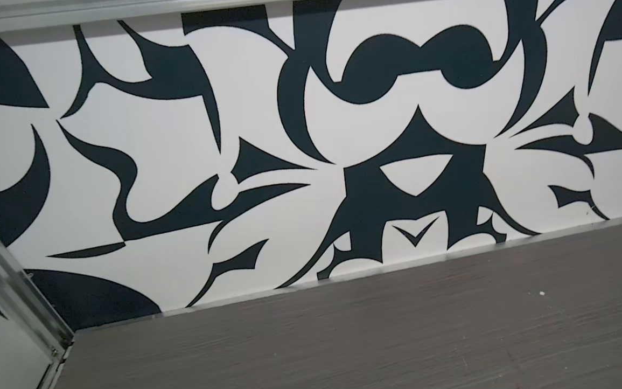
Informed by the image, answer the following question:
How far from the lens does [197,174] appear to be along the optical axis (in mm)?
536

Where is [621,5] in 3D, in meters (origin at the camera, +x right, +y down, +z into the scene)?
(0.431, -0.245, 0.466)

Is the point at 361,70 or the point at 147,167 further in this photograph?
the point at 147,167

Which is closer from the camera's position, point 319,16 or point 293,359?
point 319,16

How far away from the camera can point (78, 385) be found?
51.9 cm

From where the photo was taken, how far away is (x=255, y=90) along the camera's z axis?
1.609ft

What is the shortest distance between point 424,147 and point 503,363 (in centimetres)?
30.8

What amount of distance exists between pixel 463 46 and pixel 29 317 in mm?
718

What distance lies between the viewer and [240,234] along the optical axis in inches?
23.05

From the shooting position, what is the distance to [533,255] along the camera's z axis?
1.875ft

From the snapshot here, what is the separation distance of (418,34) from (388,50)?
0.142 ft

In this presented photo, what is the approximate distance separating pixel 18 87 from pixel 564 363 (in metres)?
0.723

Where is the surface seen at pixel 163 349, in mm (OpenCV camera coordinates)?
(-208, 213, 544)

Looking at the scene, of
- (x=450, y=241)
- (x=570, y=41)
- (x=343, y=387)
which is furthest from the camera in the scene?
(x=450, y=241)

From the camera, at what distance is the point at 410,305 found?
0.532m

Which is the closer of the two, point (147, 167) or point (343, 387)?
point (343, 387)

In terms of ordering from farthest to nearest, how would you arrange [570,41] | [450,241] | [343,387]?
[450,241] > [570,41] > [343,387]

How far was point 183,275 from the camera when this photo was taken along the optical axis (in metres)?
0.608

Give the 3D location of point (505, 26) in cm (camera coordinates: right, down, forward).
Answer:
(26.2, -20.8, 47.1)

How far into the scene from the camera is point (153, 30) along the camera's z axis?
0.450 meters

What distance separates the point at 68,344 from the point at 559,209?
34.44 inches

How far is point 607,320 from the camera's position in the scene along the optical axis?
17.60 inches

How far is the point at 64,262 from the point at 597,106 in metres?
0.846
